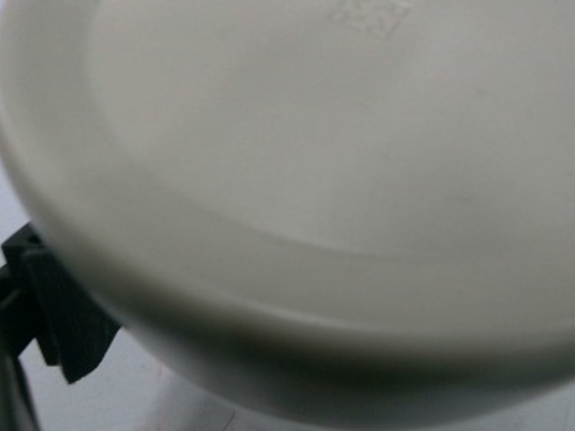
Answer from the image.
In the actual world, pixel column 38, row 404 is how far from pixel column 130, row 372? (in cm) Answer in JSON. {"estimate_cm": 2.8}
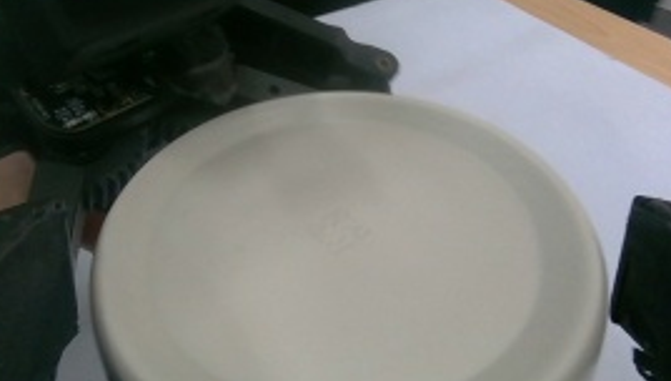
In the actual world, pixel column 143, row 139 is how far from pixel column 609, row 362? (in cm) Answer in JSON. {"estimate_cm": 23.6}
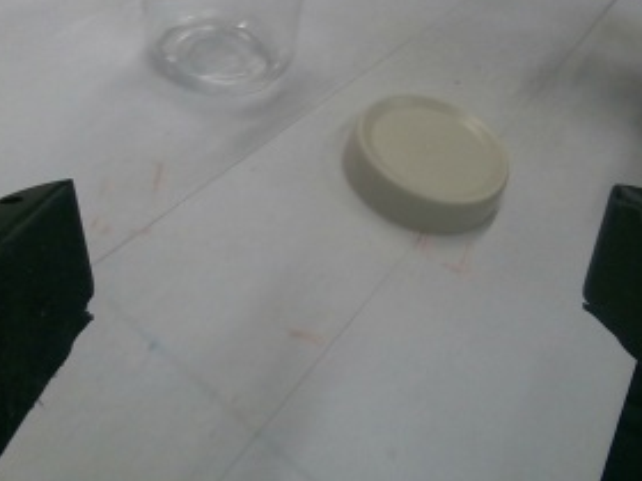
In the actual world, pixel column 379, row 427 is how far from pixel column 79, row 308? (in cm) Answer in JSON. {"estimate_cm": 12.7}
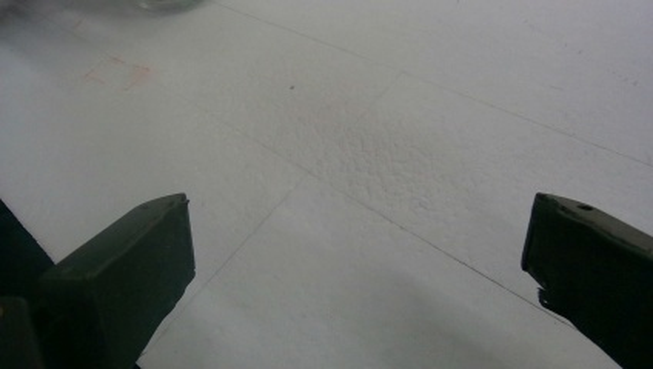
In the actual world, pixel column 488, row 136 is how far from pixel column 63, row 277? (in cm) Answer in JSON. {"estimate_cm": 18.4}
